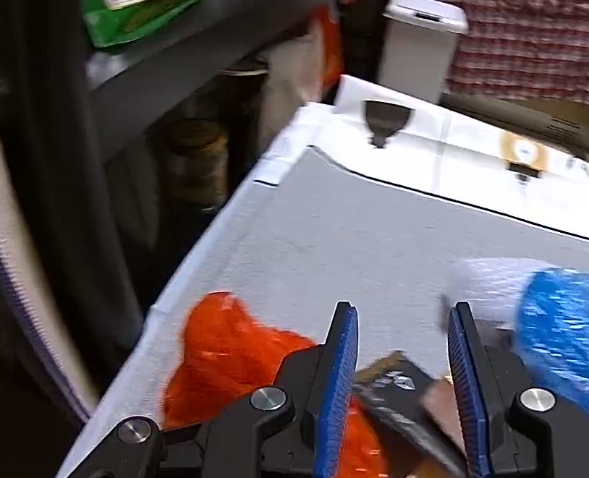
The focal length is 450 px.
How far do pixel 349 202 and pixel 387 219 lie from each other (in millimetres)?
36

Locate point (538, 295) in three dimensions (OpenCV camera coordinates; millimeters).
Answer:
(140, 35, 230)

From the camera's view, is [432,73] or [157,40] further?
[432,73]

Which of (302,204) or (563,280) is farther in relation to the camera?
(302,204)

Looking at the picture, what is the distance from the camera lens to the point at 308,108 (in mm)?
501

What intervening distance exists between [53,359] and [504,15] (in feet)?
4.085

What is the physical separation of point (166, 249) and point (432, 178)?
334 mm

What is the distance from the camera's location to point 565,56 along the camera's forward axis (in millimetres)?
1001

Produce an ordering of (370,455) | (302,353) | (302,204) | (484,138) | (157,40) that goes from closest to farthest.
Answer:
(302,353) → (370,455) → (157,40) → (302,204) → (484,138)

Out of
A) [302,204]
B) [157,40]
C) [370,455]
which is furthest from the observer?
[302,204]

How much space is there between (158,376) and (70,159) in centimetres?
12.6

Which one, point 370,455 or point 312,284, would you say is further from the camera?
point 312,284

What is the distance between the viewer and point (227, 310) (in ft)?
0.589

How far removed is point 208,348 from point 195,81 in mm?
177

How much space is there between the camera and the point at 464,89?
116.4 centimetres

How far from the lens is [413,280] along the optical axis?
0.322 meters

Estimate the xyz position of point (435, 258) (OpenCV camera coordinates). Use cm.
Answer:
(11.2, 1.6, 34.2)

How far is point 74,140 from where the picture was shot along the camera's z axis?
0.180 m

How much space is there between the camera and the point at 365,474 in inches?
6.87

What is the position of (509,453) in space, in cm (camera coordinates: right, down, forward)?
(3.4, 3.8, 6.3)

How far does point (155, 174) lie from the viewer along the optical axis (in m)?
0.496

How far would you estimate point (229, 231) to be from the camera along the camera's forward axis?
33.3 cm

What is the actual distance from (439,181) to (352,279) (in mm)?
170
